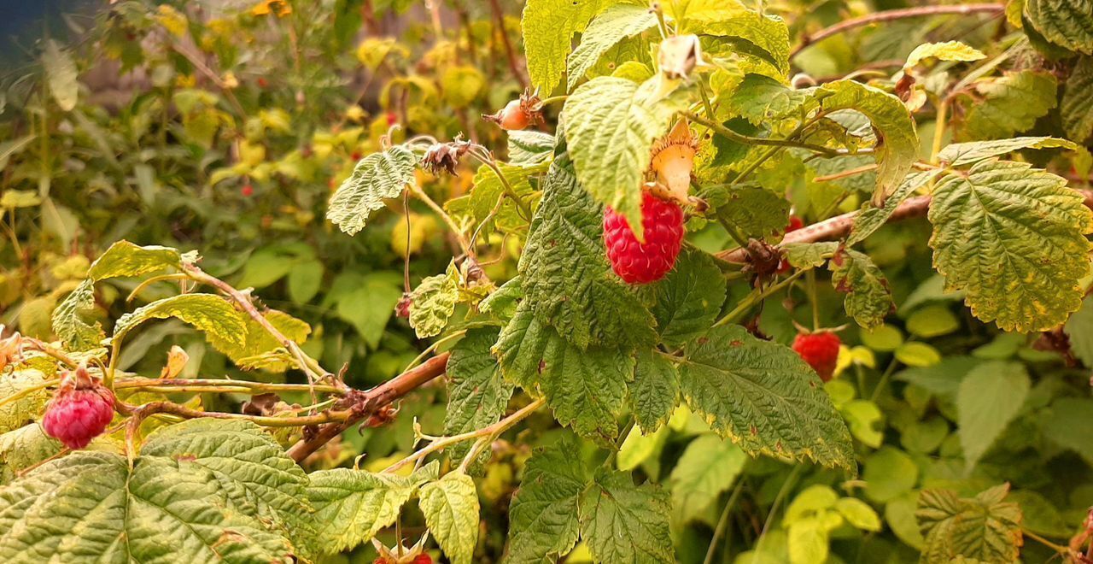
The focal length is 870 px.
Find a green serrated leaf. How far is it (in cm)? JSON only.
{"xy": [576, 270], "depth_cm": 19.6}
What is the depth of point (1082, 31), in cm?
28.2
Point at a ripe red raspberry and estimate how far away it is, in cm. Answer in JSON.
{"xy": [654, 245], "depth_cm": 19.0}
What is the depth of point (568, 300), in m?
0.20
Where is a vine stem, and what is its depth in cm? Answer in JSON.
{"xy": [470, 435], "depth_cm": 22.2}
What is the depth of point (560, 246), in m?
0.20
